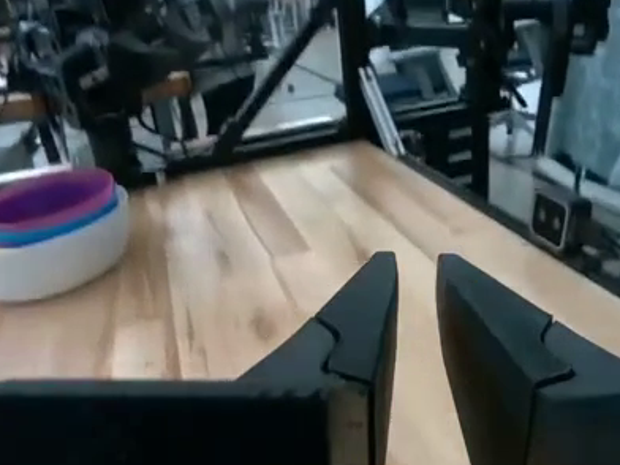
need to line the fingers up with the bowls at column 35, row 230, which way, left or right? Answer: left
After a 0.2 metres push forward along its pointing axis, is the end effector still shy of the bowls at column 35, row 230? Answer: Yes
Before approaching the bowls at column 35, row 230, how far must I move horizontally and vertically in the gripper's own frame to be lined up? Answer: Left: 0.297 metres and down: 0.117 metres
